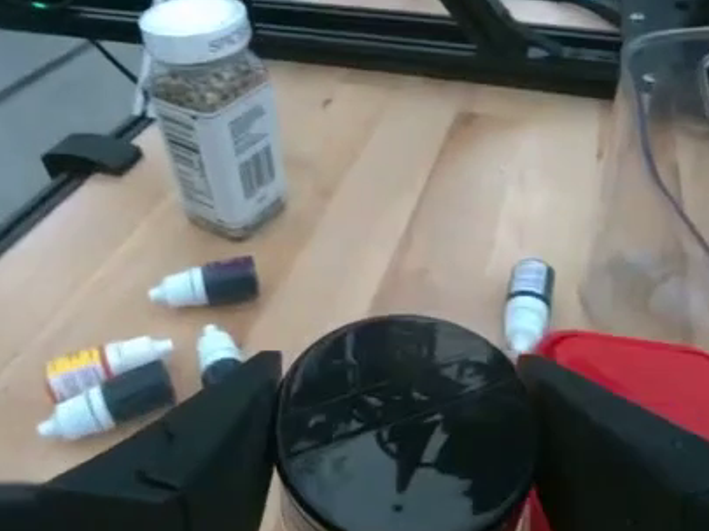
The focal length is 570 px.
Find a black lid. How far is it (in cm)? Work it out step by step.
Location: (403, 417)
Edge pixels: (277, 434), (534, 434)
Size in the image = 534 - 277 = 257 px
Actual size ≈ 4.0 cm
Distance from the camera = focal length · actual size / size in the image = 570 · 4.0 / 257 = 8.9 cm
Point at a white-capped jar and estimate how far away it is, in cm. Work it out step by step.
Location: (212, 116)
Edge pixels: (162, 132), (272, 98)
Size in the image = √((272 - 162)² + (132 - 98)²) = 115 px
Actual size ≈ 5.4 cm
Distance from the camera = focal length · actual size / size in the image = 570 · 5.4 / 115 = 26.8 cm
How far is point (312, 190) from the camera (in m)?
0.33
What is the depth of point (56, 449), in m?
0.21
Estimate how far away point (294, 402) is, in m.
0.09
